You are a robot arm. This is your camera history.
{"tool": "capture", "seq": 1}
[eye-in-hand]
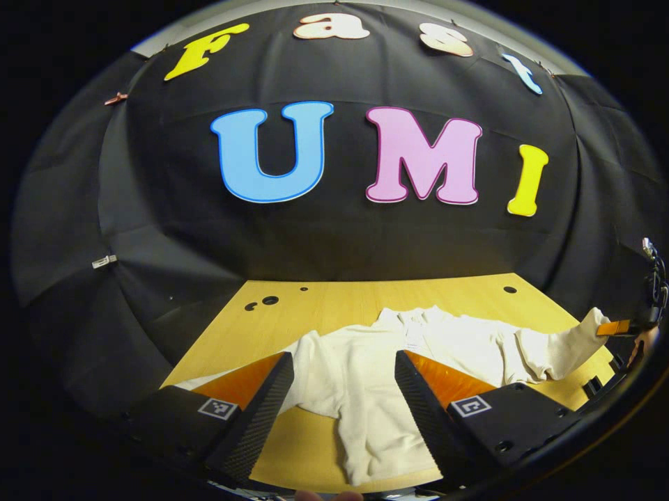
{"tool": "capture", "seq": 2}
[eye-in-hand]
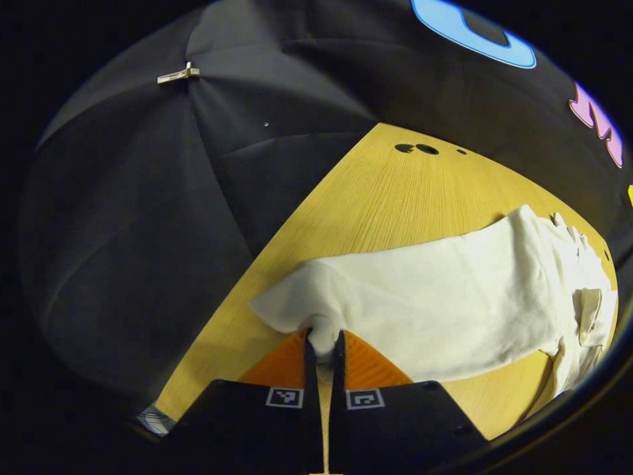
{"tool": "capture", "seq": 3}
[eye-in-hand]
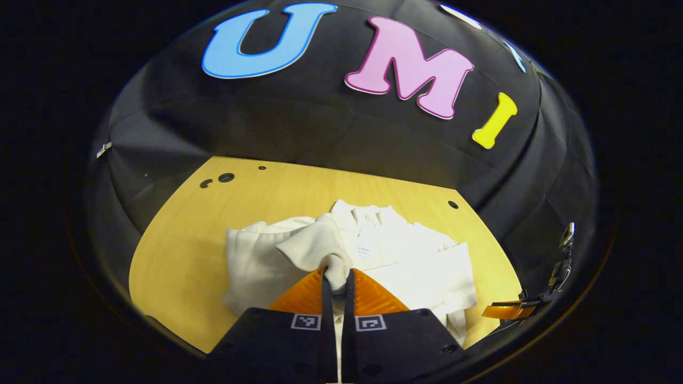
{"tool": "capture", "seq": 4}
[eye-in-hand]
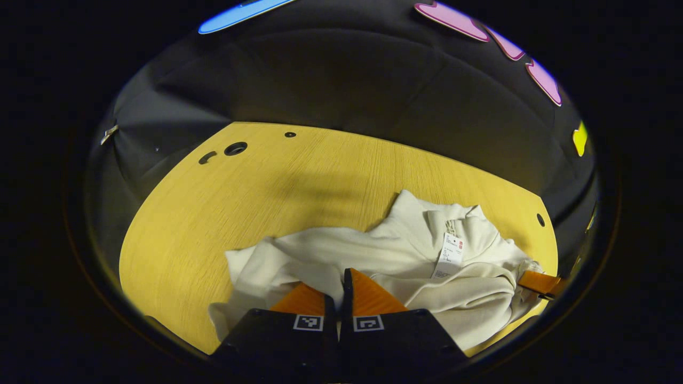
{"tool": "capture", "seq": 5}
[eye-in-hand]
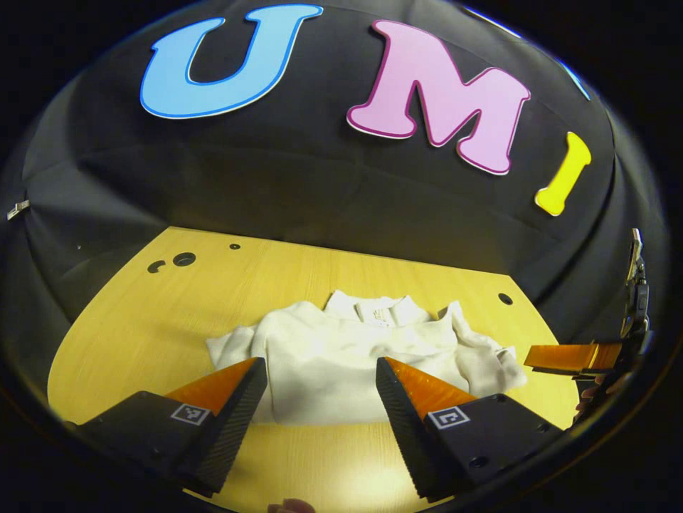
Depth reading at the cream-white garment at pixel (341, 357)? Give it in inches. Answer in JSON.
{"answer_in": 12.1}
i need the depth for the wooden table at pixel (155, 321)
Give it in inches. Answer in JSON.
{"answer_in": 10.8}
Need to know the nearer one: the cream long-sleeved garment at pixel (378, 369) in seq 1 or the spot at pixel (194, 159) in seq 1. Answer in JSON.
{"answer": "cream long-sleeved garment at pixel (378, 369) in seq 1"}
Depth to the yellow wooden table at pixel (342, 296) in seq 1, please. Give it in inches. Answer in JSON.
{"answer_in": 27.1}
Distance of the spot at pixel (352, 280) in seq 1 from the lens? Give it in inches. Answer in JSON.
{"answer_in": 30.2}
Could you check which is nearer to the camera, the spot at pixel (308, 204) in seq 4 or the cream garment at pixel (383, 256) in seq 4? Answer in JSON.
{"answer": "cream garment at pixel (383, 256) in seq 4"}
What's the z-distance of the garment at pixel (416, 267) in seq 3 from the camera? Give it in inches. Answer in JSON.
{"answer_in": 12.3}
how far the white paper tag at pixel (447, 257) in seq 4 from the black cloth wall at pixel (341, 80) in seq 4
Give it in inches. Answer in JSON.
{"answer_in": 13.8}
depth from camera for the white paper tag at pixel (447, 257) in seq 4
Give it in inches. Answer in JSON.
{"answer_in": 6.9}
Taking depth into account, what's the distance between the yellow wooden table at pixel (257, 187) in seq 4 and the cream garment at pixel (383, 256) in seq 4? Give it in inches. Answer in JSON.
{"answer_in": 8.3}
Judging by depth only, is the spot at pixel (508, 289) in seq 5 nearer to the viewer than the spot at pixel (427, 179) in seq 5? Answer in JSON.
{"answer": false}
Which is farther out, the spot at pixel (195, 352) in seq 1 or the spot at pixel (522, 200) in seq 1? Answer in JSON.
{"answer": "spot at pixel (522, 200) in seq 1"}
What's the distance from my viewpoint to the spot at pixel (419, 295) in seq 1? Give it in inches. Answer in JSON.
{"answer_in": 26.2}
